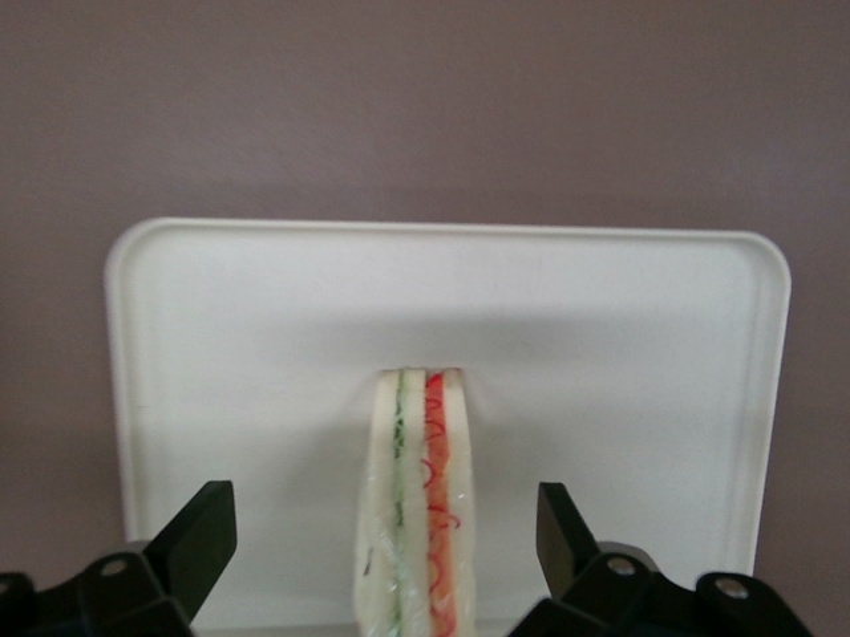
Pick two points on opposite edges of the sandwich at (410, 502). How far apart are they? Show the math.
Physical size ≈ 5.3 cm
Edges: (359, 502), (473, 502)
Apparent size = 473 - 359 = 114 px
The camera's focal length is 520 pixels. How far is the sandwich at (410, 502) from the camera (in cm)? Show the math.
Depth = focal length · physical size / apparent size = 520 · 5.3 / 114 = 24.2 cm
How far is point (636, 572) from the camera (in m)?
0.102
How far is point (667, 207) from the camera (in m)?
0.293
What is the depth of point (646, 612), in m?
0.096
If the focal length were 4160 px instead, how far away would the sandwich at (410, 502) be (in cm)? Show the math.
Depth = focal length · physical size / apparent size = 4160 · 5.3 / 114 = 193.4 cm
